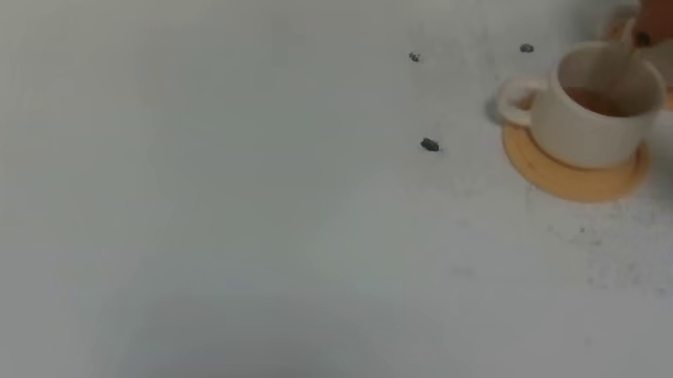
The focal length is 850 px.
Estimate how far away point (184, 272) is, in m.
0.39
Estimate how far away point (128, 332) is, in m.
0.37
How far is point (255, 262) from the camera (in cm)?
39.2
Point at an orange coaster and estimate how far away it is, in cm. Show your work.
Location: (569, 168)
Edges: (507, 157), (643, 178)
Size in the image = sqrt((643 - 507)^2 + (178 - 157)^2) = 138 px
Physical size: about 6.8 cm
Distance = focal length * physical size / size in the image = 850 * 6.8 / 138 = 41.9 cm
